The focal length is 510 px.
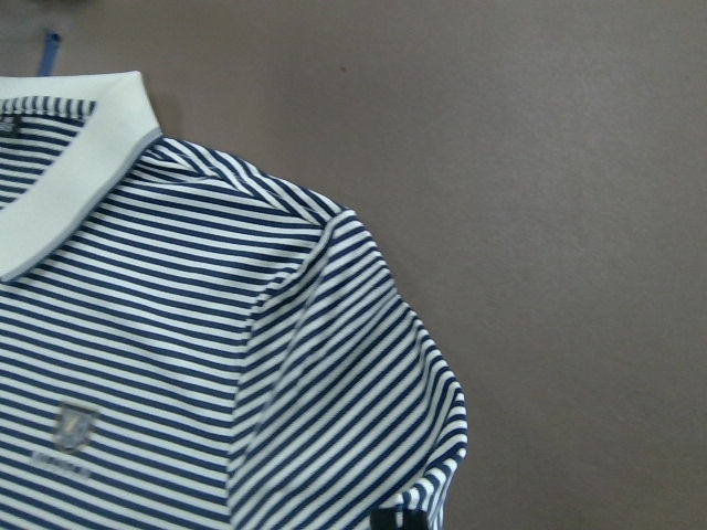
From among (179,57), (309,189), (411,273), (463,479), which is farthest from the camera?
(179,57)

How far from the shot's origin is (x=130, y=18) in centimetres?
31.0

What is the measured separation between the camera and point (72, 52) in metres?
0.310

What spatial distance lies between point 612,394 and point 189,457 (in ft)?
0.596

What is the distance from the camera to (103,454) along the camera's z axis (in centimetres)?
23.0

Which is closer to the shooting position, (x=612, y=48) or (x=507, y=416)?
(x=507, y=416)

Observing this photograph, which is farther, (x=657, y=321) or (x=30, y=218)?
(x=30, y=218)

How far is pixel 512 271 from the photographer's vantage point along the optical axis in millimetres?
231

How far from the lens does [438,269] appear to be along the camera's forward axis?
237 millimetres

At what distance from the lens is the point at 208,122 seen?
28.1 cm

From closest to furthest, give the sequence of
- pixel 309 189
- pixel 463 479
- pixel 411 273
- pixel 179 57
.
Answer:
pixel 463 479 < pixel 411 273 < pixel 309 189 < pixel 179 57

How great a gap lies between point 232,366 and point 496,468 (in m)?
0.123

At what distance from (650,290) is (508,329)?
0.204 ft

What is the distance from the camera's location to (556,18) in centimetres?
26.5

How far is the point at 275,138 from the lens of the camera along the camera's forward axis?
271 mm

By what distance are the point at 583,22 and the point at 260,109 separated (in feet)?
0.572

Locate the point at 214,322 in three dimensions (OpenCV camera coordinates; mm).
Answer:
(-67, 28, 244)

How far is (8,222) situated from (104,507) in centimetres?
15.9

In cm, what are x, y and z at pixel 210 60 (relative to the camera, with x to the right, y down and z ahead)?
(-8.3, -11.6, 29.2)

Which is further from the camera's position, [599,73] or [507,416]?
[599,73]

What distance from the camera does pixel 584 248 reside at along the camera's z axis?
9.02 inches

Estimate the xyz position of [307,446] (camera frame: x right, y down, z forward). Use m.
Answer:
(-0.020, 0.077, 0.213)

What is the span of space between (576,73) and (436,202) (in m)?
0.096
